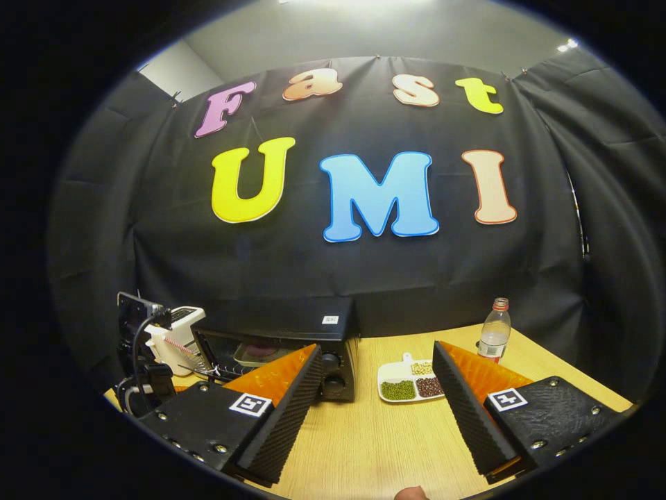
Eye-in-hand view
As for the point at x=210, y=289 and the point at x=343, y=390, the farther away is the point at x=210, y=289.
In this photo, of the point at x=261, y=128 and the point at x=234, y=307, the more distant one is the point at x=261, y=128.
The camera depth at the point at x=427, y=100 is 24.0 inches.
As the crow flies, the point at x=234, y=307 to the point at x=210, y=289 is 11.0 inches.
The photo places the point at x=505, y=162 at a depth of 22.2 inches.
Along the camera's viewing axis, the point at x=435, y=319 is 24.7 inches out.
